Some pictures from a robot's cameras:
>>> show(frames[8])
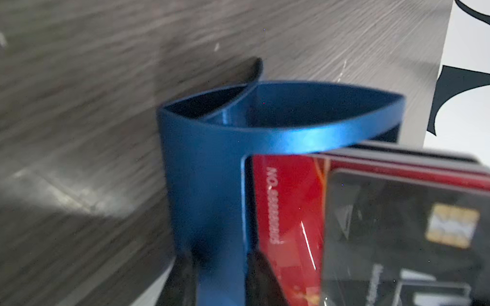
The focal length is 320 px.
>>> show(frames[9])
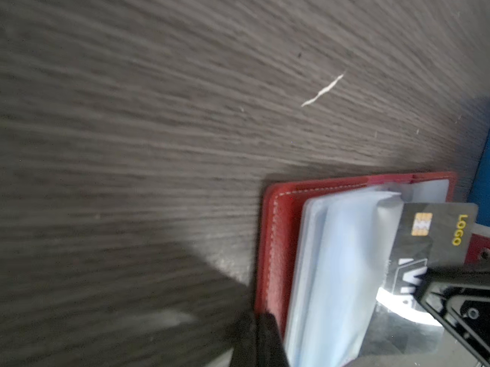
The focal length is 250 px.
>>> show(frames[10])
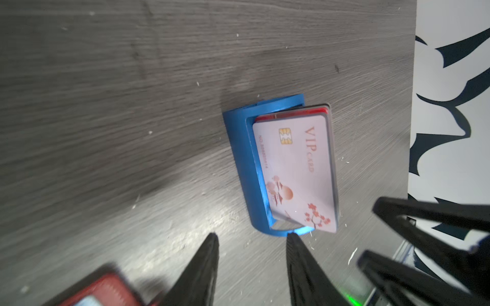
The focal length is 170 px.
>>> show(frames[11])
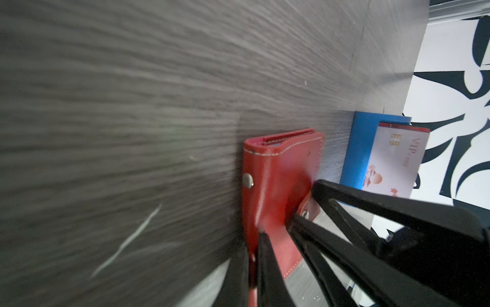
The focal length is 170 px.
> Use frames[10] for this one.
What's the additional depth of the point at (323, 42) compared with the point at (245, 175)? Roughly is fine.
From the viewpoint, the point at (323, 42) is farther than the point at (245, 175) by approximately 0.05m.
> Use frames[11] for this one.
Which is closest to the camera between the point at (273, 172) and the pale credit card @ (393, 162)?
Out of the point at (273, 172) and the pale credit card @ (393, 162), closest to the camera is the point at (273, 172).
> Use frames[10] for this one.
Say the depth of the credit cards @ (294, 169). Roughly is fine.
The camera is separated from the credit cards @ (294, 169) by 0.13m.
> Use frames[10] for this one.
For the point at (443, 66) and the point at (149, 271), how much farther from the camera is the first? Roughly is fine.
Compared with the point at (149, 271), the point at (443, 66) is farther from the lens by 0.26m.
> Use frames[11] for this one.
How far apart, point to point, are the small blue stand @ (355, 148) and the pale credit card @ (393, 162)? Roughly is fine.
The direct distance between the small blue stand @ (355, 148) and the pale credit card @ (393, 162) works out to 0.04m.
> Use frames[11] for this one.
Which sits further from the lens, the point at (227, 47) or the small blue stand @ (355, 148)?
Between the small blue stand @ (355, 148) and the point at (227, 47), the object deeper in the scene is the small blue stand @ (355, 148).
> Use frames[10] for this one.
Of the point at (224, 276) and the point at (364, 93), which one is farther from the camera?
Looking at the point at (364, 93) and the point at (224, 276), the one further back is the point at (364, 93).
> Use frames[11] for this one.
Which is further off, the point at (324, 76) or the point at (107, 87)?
Of the point at (324, 76) and the point at (107, 87), the more remote from the camera is the point at (324, 76).
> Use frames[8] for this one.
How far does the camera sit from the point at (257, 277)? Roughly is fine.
From where the picture was taken, the point at (257, 277) is about 0.09m away.
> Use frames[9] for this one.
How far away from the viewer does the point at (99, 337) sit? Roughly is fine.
The distance between the camera and the point at (99, 337) comes out to 0.06m.
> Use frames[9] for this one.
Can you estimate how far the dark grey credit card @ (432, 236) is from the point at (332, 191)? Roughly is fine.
Going straight from the point at (332, 191) to the dark grey credit card @ (432, 236) covers 0.07m.
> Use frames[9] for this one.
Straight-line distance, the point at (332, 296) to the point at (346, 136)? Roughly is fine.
Measured point to point, the point at (332, 296) and the point at (346, 136) are 0.06m apart.
